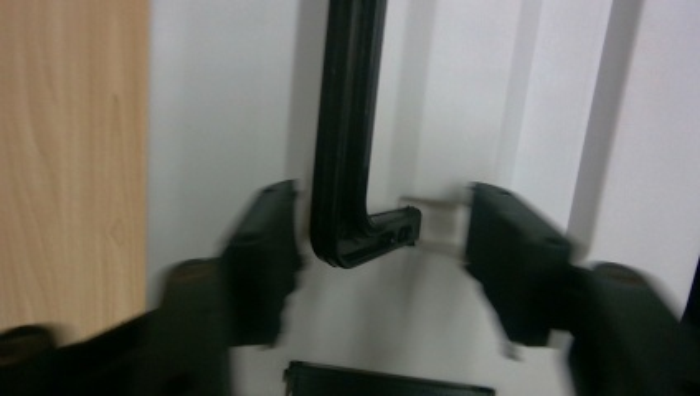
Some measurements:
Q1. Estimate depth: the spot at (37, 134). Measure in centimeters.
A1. The depth is 26.7 centimeters.

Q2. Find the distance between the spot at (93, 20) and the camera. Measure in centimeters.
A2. 25.2 centimeters from the camera.

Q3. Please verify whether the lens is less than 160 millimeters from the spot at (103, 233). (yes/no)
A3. No

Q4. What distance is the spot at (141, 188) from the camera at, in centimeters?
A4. About 26.9 centimeters.

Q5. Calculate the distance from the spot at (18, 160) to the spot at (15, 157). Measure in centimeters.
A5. Close to 0.3 centimeters.

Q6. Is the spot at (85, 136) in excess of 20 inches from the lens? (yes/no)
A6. No

